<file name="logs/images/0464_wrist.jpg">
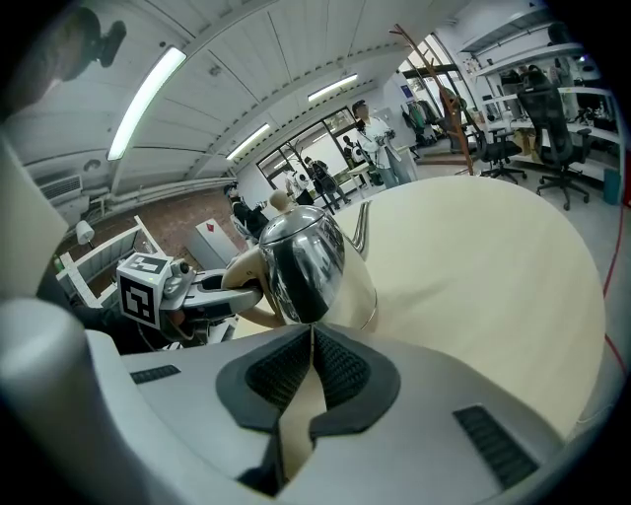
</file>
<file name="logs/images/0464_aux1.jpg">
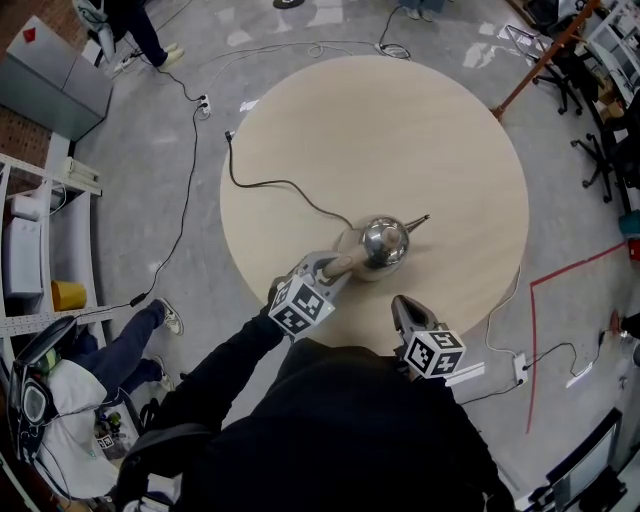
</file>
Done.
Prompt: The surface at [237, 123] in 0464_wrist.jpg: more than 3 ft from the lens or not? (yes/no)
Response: yes

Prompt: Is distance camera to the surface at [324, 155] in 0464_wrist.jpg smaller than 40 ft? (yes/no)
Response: yes

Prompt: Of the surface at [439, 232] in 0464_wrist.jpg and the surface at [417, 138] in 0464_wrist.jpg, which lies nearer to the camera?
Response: the surface at [439, 232] in 0464_wrist.jpg

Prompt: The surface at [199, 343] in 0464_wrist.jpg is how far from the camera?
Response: 0.5 ft

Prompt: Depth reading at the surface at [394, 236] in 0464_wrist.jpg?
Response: 1.3 ft

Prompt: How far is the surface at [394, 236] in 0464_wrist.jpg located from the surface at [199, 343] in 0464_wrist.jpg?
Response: 1.6 ft

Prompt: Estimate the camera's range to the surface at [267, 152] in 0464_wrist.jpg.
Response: 13.8 ft

